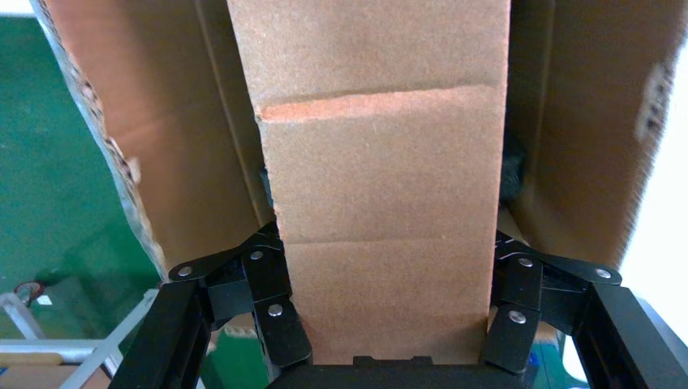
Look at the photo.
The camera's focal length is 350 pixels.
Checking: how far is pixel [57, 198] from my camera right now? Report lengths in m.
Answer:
1.101 metres
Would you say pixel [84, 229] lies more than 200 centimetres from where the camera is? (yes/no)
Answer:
No
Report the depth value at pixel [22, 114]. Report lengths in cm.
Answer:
98.8 centimetres
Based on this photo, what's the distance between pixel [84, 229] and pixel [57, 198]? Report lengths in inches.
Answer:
4.9 inches
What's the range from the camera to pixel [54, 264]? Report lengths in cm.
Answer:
122.1 centimetres
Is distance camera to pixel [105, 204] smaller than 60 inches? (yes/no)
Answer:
Yes
